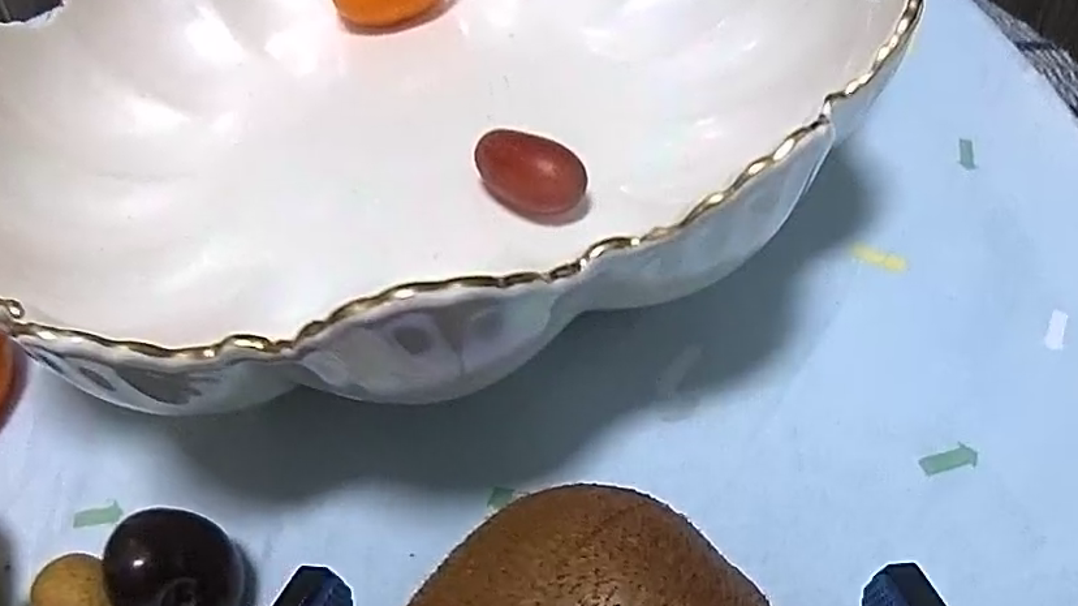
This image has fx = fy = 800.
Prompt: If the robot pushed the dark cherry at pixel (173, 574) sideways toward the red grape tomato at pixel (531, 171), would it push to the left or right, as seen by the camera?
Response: right

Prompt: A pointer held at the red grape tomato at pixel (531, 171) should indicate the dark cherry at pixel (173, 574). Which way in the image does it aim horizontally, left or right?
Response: left

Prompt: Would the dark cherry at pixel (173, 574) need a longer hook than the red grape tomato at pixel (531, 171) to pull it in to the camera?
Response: no

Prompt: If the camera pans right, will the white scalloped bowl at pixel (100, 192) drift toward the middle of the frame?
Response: no

